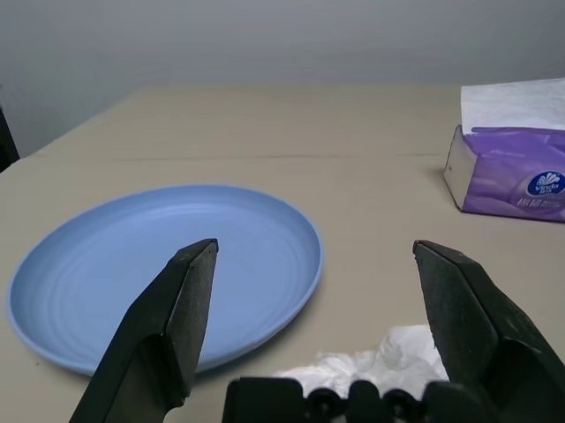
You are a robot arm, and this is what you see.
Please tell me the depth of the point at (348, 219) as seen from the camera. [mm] approx. 307 mm
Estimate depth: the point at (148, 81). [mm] approx. 1191 mm
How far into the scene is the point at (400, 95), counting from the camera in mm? approx. 809 mm
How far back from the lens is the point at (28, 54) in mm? approx. 1182 mm
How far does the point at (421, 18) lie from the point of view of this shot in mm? approx. 1003 mm
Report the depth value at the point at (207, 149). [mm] approx. 472 mm
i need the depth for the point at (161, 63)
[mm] approx. 1155 mm
